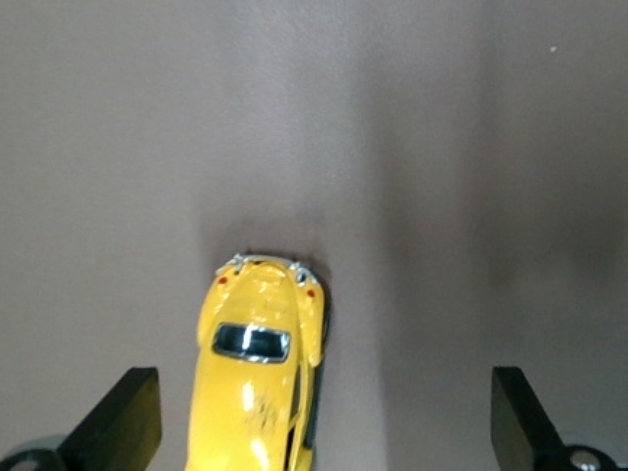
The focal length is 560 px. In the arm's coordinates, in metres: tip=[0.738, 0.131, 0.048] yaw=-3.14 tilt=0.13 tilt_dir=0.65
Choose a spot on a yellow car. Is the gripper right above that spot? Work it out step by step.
Yellow car: pixel (263, 325)
Where the gripper would land: (350, 302)
Gap right in the picture ≈ -0.026 m
Gap up in the picture ≈ 0.004 m
Picture right, in the arm's axes = (cos(yaw), sin(yaw)) = (cos(-3.14), sin(-3.14)) = (-1.000, -0.002)
Picture up, in the arm's axes = (-sin(yaw), cos(yaw)) = (0.002, -1.000)
Move = gap right × picture right + gap up × picture up = -0.026 × (-1.000, -0.002) + 0.004 × (0.002, -1.000) = (0.026, -0.004) m
New position = tip + move = (0.738, 0.131) + (0.026, -0.004) = (0.764, 0.127) m
Length of the move = √(0.026² + (-0.004)²) = 0.026 m
Lined up (within 0.02 m)? 0.026 ≥ 0.02, so no
